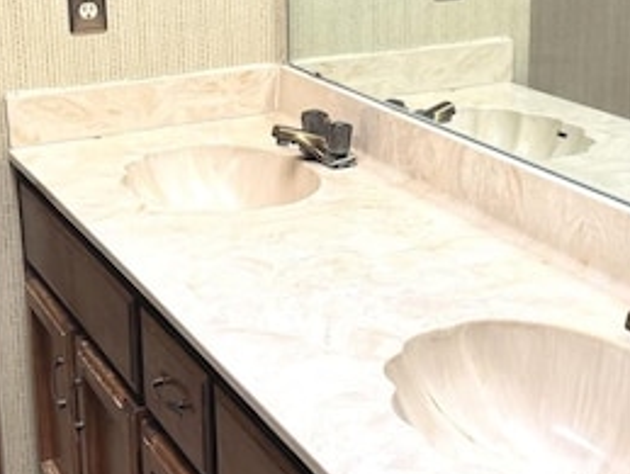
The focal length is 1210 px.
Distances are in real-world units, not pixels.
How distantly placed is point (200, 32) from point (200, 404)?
107 cm

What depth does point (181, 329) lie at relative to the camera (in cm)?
154

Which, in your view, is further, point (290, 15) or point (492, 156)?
point (290, 15)

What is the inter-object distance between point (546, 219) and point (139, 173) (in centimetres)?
84

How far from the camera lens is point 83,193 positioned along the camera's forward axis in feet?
6.73

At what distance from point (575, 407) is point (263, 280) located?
45 centimetres

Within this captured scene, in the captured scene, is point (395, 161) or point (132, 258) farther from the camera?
point (395, 161)

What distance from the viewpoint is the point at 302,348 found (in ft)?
4.74

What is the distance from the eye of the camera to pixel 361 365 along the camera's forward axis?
140 centimetres

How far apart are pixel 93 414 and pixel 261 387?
0.81 meters

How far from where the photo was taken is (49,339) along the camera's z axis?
7.62 feet

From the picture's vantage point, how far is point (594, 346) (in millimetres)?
1445

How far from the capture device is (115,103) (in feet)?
7.80

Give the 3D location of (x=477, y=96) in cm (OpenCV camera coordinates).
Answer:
(27, -24, 201)

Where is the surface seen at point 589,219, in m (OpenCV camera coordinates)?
(0.37, -0.02, 1.64)

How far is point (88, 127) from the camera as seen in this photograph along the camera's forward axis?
2.37 m

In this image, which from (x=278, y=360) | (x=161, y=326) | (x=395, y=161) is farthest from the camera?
(x=395, y=161)

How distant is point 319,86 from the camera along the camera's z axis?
237cm

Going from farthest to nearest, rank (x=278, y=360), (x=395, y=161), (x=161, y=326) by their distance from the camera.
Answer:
1. (x=395, y=161)
2. (x=161, y=326)
3. (x=278, y=360)

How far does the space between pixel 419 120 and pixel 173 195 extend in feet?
1.71

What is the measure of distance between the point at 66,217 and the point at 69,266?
89 mm

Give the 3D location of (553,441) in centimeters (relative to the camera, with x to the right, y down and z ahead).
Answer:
(28, 24, 146)
